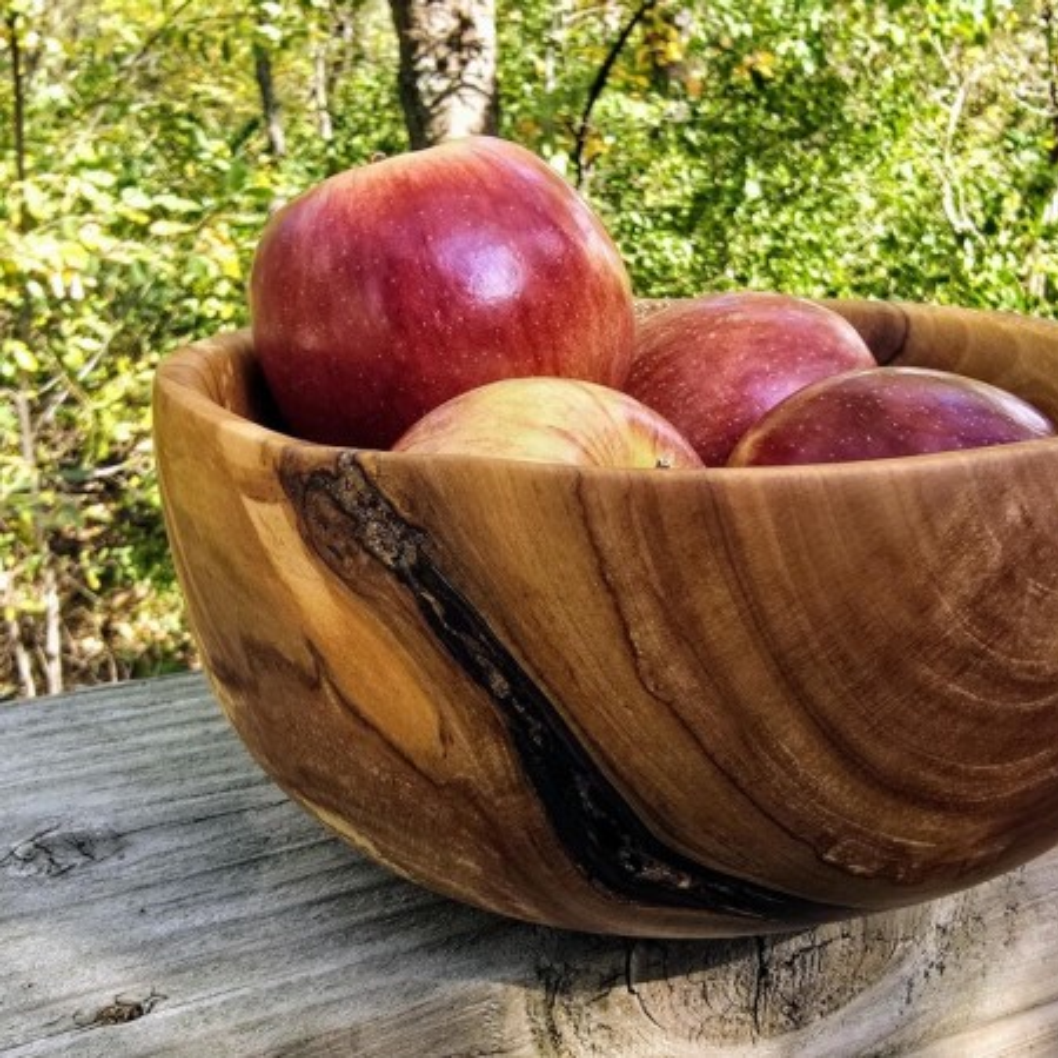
> i need the depth for the wooden bowl located at x=720, y=633
I need it in inches. Reply in plain English.
In camera coordinates, the wooden bowl located at x=720, y=633 has a depth of 15in.
> i need the depth for the red apple located at x=433, y=288
I need it in inches. Reply in plain English.
The range from the camera to the red apple located at x=433, y=288 is 21in.
> Quick one: depth of the surface at x=318, y=313? I need it in inches. Reply in plain English.
The distance from the camera to the surface at x=318, y=313 is 21in.
> Checking: how far is the surface at x=993, y=675 from my camera right now? I need it in inches. Reply in plain English.
The surface at x=993, y=675 has a depth from the camera of 16in.
> At what distance from the camera does the surface at x=372, y=476 appear? I need it in inches. Reply in plain English.
In this image, the depth of the surface at x=372, y=476 is roughly 15in.
> How far is the surface at x=325, y=553 from me, looking through this camera? I need it in inches. Reply in plain English.
The range from the camera to the surface at x=325, y=553 is 16in.
